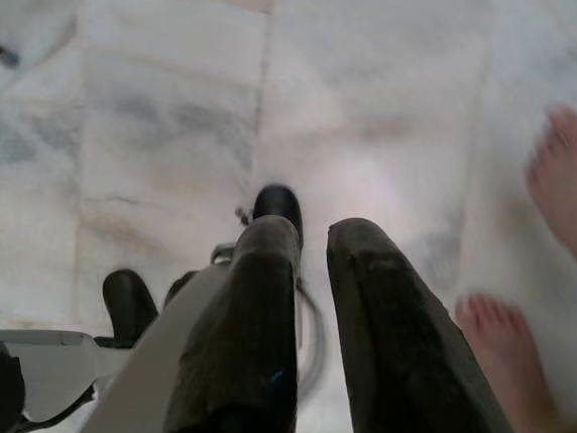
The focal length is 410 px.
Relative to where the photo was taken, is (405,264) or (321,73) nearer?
(405,264)

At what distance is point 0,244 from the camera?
68.0 cm

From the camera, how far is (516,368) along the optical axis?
59.4 cm

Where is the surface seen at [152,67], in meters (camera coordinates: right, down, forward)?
(-0.216, -0.238, 0.634)

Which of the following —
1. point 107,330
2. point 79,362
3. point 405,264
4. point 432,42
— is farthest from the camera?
point 107,330

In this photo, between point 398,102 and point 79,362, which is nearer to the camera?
point 79,362

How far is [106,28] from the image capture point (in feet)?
2.087

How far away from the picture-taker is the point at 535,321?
2.033 feet

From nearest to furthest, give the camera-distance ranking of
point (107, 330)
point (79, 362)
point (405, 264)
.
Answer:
point (405, 264), point (79, 362), point (107, 330)

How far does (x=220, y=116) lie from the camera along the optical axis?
0.629 meters

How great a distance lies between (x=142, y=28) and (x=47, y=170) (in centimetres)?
27.9

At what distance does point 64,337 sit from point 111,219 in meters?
0.310

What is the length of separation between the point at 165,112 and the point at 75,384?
0.411 m

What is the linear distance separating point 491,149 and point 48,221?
0.715m

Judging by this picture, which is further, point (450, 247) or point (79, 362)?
point (450, 247)

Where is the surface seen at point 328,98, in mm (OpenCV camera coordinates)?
(61, -181, 613)

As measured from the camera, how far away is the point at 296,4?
606 mm

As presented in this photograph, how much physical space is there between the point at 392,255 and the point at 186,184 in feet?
1.964

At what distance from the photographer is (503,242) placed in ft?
1.998

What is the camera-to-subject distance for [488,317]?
1.995ft

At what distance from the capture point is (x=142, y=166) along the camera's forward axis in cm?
64.7

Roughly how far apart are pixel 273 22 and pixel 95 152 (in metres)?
0.354

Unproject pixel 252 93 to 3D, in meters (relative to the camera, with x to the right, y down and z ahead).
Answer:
(-0.056, -0.192, 0.622)
